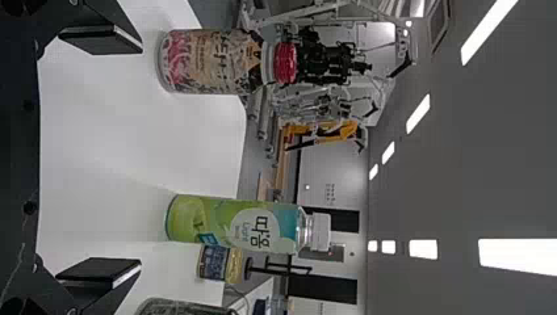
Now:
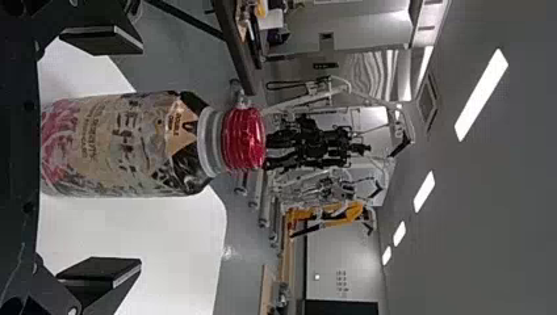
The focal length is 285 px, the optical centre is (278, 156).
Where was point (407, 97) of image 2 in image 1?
[419, 14]
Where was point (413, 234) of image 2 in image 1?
[401, 154]
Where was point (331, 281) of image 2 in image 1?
[320, 191]
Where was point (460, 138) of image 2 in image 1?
[464, 62]
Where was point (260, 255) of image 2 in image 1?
[257, 164]
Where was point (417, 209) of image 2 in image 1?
[408, 130]
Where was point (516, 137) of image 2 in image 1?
[518, 64]
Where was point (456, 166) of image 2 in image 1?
[453, 90]
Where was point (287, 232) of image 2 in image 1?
[282, 146]
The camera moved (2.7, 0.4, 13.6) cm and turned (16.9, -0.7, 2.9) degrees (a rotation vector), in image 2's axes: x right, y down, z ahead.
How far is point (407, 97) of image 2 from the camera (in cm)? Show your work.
Same point in image 1: (419, 14)
Lens distortion: small
Without the rotation = (419, 14) rotated by (-16.9, 0.7, -2.9) degrees = (405, 101)
Shift in y = 101 − 97 = 4 px, too small to triangulate
Depth ≈ 519.8 cm
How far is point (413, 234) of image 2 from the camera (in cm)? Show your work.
Same point in image 1: (401, 154)
Lens distortion: small
Without the rotation = (401, 154) rotated by (-16.9, 0.7, -2.9) degrees = (412, 234)
Shift in x = 412 − 413 = -1 px, too small to triangulate
Depth ≈ 603.5 cm
